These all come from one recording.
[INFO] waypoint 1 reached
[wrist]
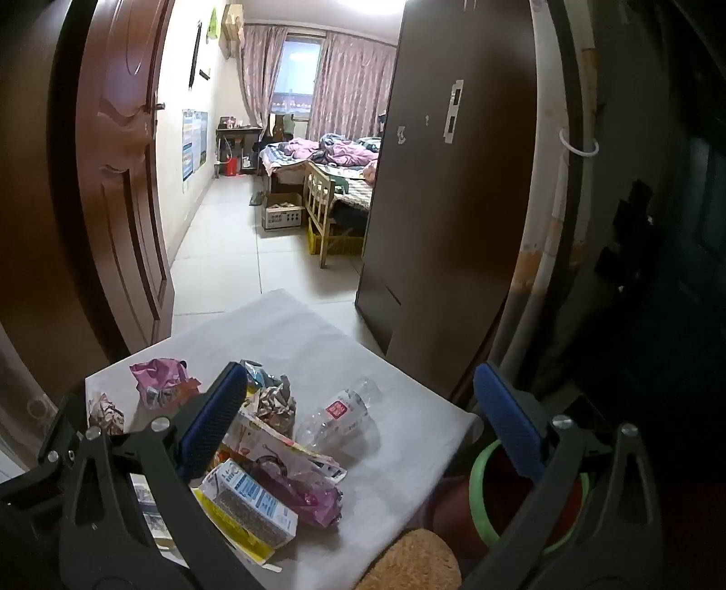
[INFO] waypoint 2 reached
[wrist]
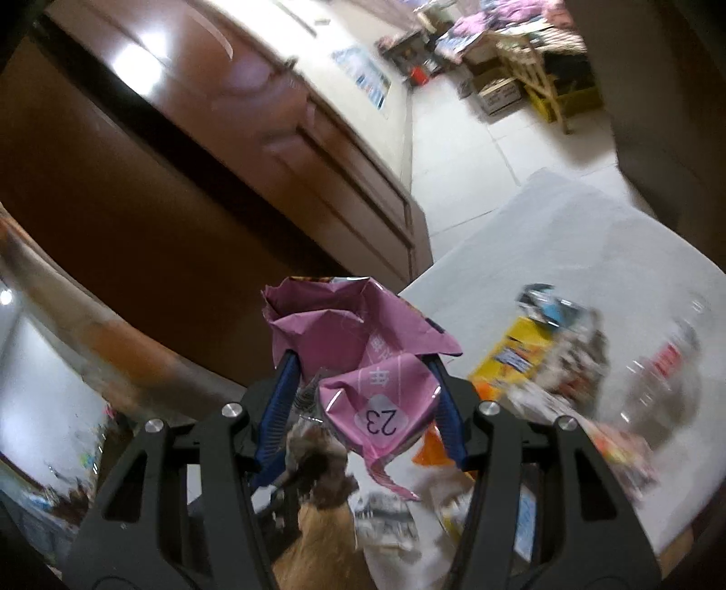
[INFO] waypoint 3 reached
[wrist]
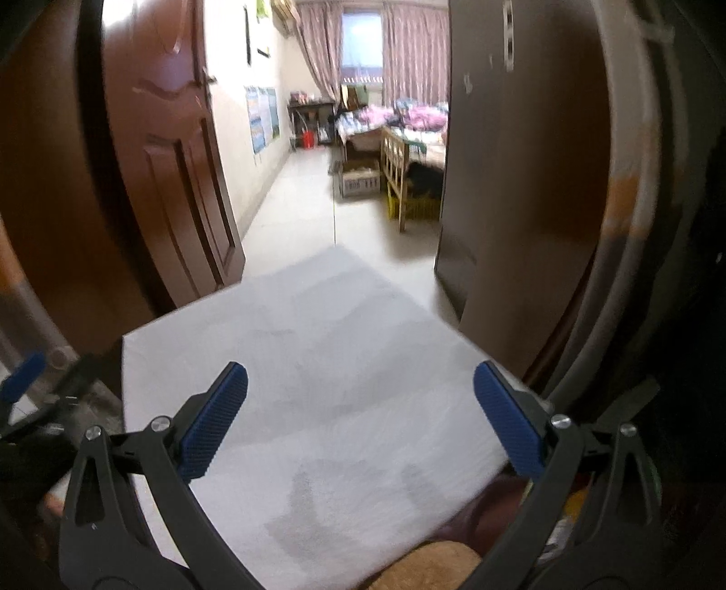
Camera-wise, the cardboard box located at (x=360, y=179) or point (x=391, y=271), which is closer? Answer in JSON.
{"estimate": "point (x=391, y=271)"}
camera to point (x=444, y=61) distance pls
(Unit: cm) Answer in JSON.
{"estimate_cm": 298}
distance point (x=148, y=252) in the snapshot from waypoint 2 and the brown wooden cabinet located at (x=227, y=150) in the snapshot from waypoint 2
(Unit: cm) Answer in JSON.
{"estimate_cm": 24}
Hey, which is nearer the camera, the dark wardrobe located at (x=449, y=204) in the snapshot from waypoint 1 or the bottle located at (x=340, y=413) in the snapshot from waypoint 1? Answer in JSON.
{"estimate": "bottle"}
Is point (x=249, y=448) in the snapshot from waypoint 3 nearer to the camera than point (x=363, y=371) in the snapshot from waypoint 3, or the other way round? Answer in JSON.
{"estimate": "point (x=249, y=448) in the snapshot from waypoint 3"}
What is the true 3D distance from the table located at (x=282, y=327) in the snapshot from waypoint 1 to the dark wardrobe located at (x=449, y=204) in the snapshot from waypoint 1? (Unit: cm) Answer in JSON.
{"estimate_cm": 42}
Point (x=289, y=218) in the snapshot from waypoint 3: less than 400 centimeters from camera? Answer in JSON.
{"estimate": true}
